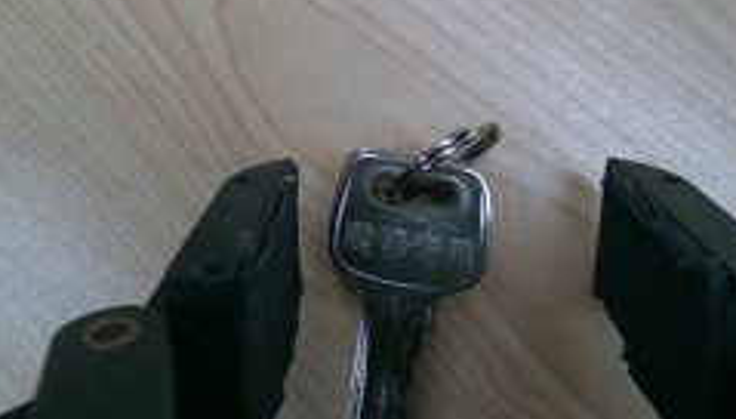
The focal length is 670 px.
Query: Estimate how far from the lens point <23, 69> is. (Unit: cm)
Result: 12.1 cm
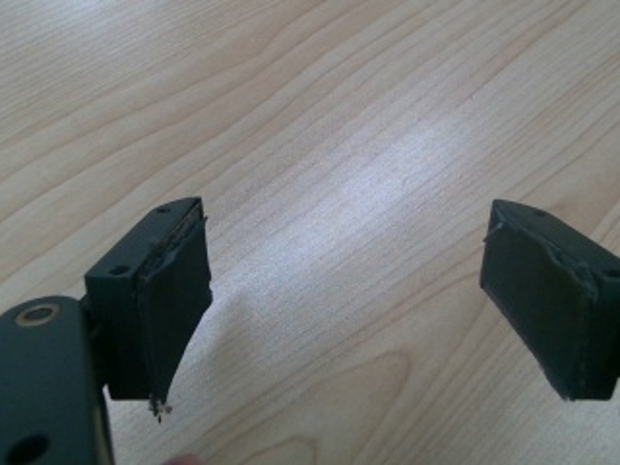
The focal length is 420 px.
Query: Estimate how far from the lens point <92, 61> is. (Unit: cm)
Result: 16.7 cm
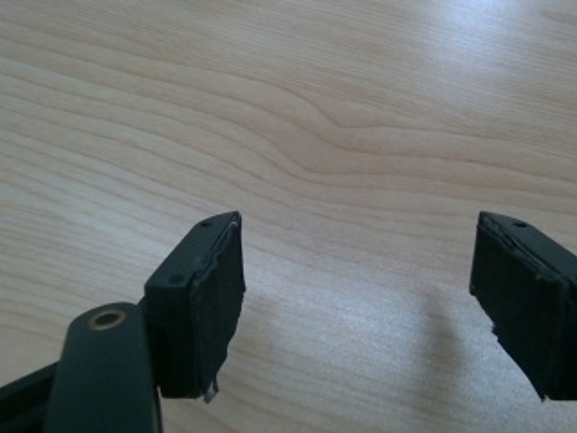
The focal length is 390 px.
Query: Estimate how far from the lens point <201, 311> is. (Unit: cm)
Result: 7.0 cm
